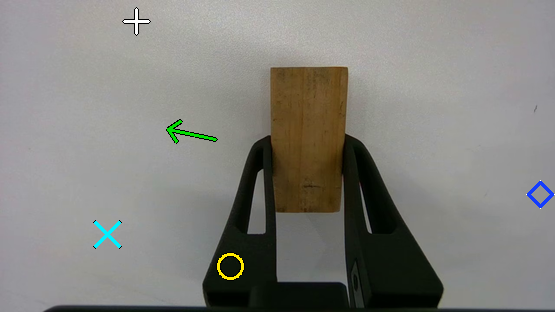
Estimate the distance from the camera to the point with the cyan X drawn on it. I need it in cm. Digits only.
16.3
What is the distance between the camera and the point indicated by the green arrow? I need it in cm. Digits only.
15.0
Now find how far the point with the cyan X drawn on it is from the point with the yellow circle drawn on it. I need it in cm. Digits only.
12.4
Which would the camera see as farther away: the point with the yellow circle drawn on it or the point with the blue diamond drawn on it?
point with the blue diamond drawn on it
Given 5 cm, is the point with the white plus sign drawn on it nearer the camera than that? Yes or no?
No
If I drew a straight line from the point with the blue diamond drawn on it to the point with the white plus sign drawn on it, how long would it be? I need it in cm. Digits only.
24.2
